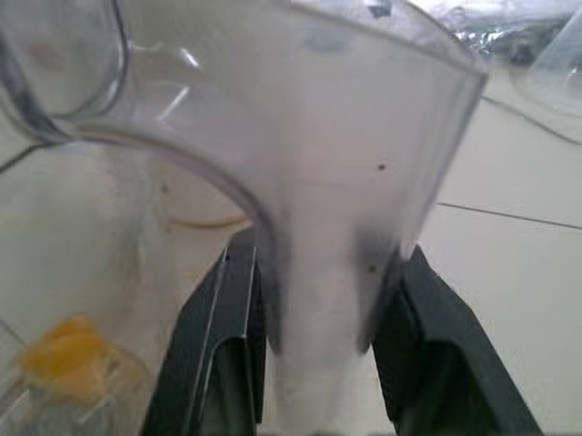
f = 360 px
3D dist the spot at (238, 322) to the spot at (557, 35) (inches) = 17.8
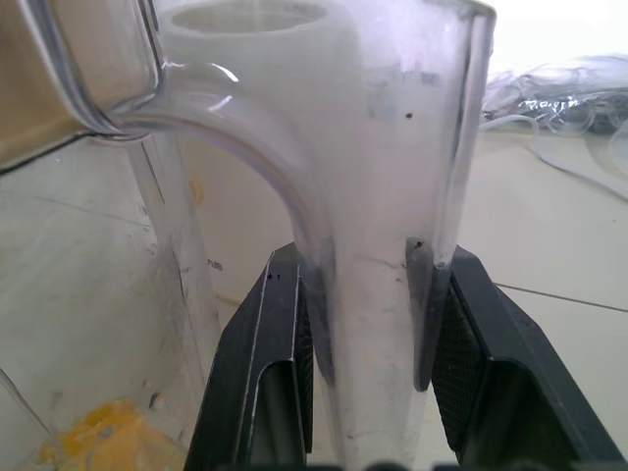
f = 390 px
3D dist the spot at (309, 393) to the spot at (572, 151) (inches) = 17.5
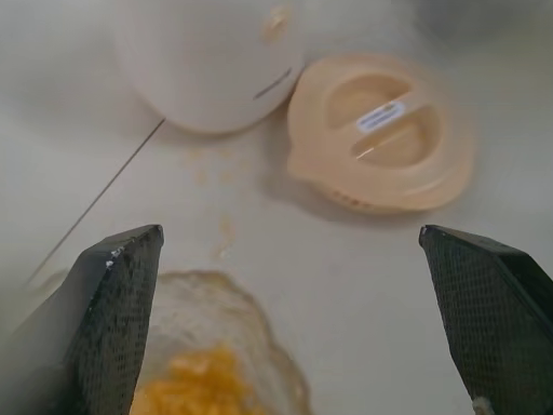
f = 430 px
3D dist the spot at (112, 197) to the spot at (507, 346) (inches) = 9.9
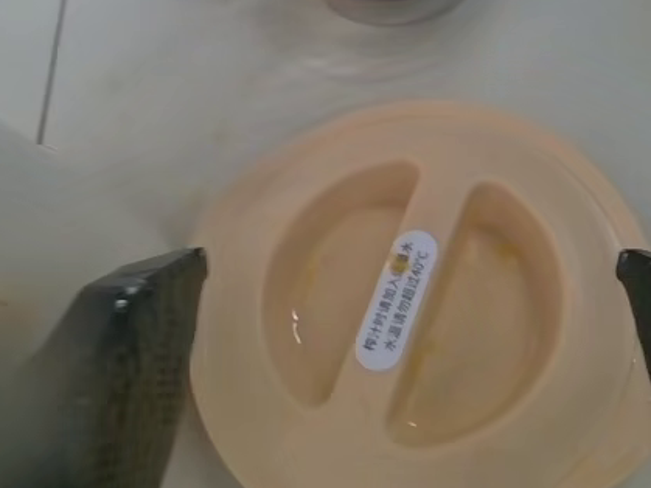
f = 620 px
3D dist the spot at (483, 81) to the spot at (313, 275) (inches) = 3.7
